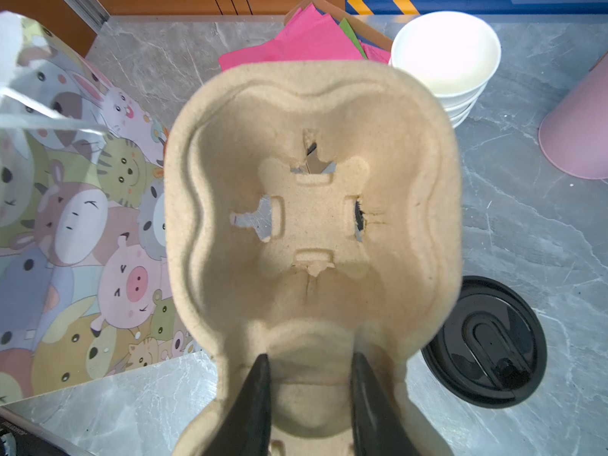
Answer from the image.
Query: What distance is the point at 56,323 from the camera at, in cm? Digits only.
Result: 16.7
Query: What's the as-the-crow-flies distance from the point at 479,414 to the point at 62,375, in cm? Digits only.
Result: 37.1
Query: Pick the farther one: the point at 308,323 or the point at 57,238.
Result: point at 57,238
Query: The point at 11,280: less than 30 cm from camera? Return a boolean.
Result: true
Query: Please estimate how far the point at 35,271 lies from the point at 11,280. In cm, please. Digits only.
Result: 1.1
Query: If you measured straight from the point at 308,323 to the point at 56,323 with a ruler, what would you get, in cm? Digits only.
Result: 17.5
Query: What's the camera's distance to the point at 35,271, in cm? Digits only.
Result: 15.6
